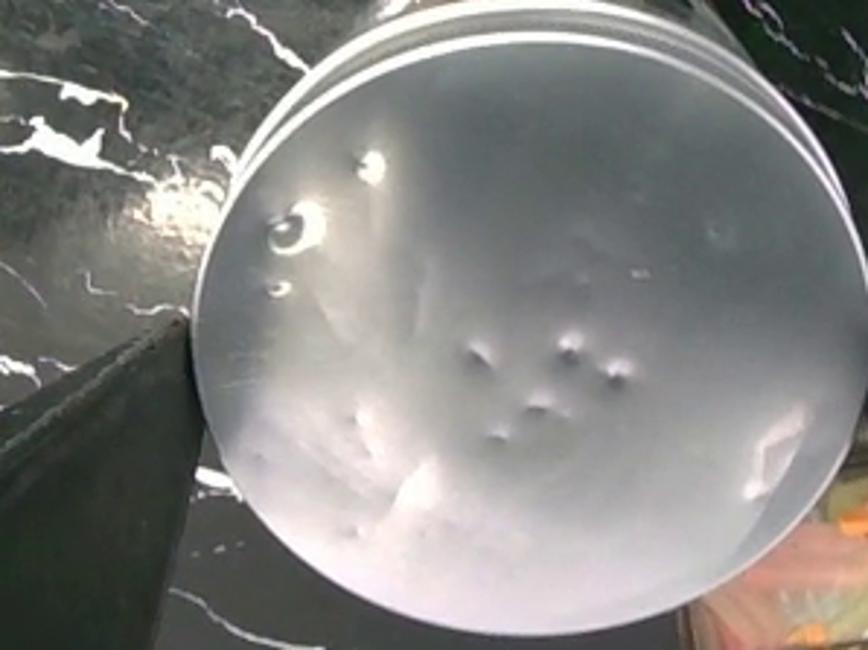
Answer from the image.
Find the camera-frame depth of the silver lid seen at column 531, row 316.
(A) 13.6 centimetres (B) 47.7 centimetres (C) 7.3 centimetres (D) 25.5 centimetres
A

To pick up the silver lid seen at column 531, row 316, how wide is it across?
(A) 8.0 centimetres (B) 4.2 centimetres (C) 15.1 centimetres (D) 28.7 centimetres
A

